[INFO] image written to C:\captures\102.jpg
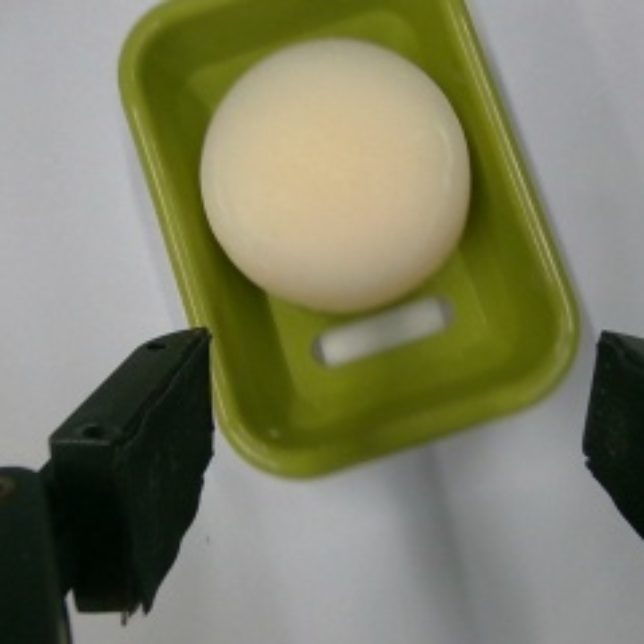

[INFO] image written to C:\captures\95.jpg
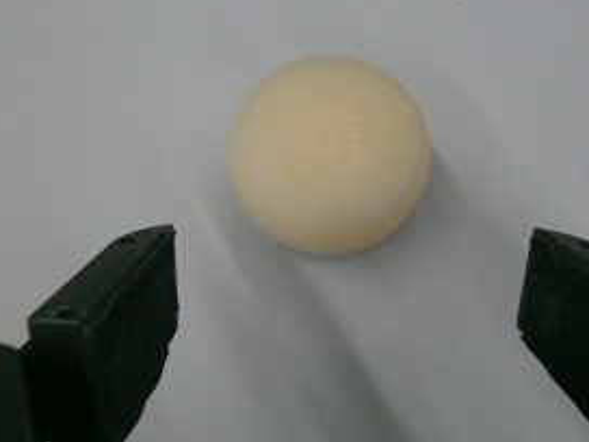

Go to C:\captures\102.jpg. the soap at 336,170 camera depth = 13 centimetres.
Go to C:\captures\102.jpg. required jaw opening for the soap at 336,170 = 7 centimetres.
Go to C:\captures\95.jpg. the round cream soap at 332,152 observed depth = 14 centimetres.
